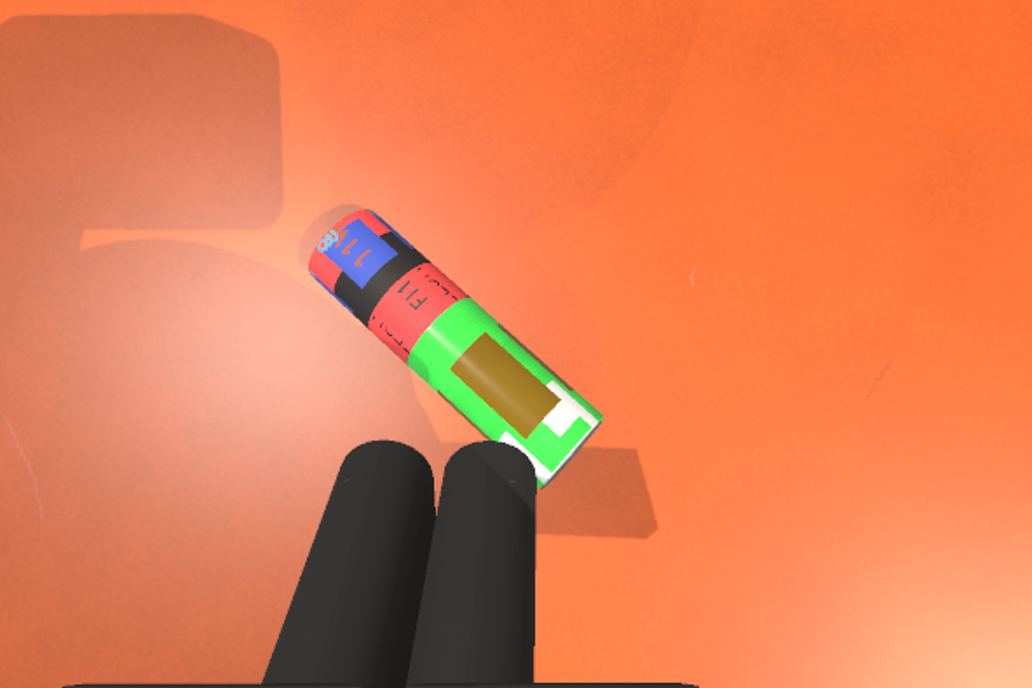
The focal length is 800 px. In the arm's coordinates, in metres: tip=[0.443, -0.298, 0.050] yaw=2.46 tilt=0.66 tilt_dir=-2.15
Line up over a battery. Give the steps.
Battery: pixel (454, 344)
Where the gripper would land if lowered vertically: (495, 491)
Error right in the picture: about -0.004 m
Error up in the picture: about 0.021 m
Picture right, in the arm's axes = (cos(yaw), sin(yaw)) = (cos(2.46), sin(2.46)) = (-0.777, 0.630)
Picture up, in the arm's axes = (-sin(yaw), cos(yaw)) = (-0.630, -0.777)
Move = error right * picture right + error up * picture up = -0.004 * (-0.777, 0.630) + 0.021 * (-0.630, -0.777) = (-0.010, -0.019) m
New position = tip + move = (0.443, -0.298) + (-0.010, -0.019) = (0.433, -0.317) m
Length of the move = sqrt((-0.010)^2 + (-0.019)^2) = 0.021 m
Already lined up (within 0.02 m)? 0.021 >= 0.02, so no
